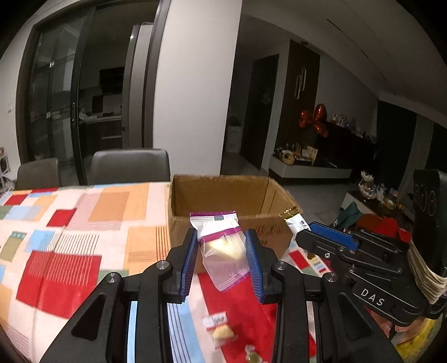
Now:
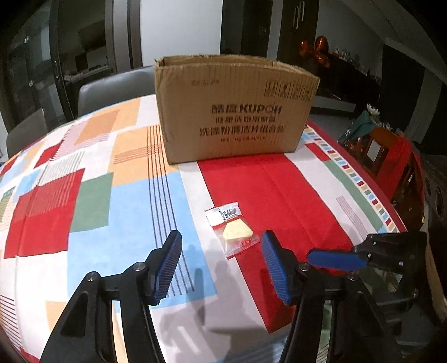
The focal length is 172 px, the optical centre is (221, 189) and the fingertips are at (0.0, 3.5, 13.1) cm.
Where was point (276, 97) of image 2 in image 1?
[264, 236]
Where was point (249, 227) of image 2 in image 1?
[232, 331]
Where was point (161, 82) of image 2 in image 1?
[174, 228]
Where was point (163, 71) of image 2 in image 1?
[175, 222]
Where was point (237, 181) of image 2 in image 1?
[227, 295]
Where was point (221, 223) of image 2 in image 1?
[212, 327]
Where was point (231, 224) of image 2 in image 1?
[219, 328]
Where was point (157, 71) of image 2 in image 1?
[171, 220]
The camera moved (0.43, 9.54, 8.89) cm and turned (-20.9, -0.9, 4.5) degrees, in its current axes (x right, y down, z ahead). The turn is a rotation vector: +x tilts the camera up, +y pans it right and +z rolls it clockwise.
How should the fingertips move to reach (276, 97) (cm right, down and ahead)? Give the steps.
Match in image 1: (264, 236)
Lens distortion: too large to triangulate
Estimated depth: about 20.6 cm
Right of the camera: about 7.7 cm
Down from the camera: about -12.8 cm
From the fingertips = (right, down, depth) - fingertips = (7.7, -12.8, 20.6) - (0.0, 3.5, 13.1) = (7.7, -16.3, 7.5) cm
Between the fingers? no
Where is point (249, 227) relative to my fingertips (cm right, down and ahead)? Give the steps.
Match in image 1: (232, 331)
Lens distortion: too large to triangulate
Estimated depth: about 18.8 cm
Right of the camera = (x - centre x) * depth / focal length = (249 - 221) * 18.8 / 172 = 3.1 cm
Down from the camera = (y - centre y) * depth / focal length = (227 - 189) * 18.8 / 172 = 4.2 cm
From the fingertips = (right, down, depth) - fingertips = (3.1, 4.2, 18.8) - (0.0, 3.5, 13.1) = (3.1, 0.7, 5.7) cm
Between the fingers? no
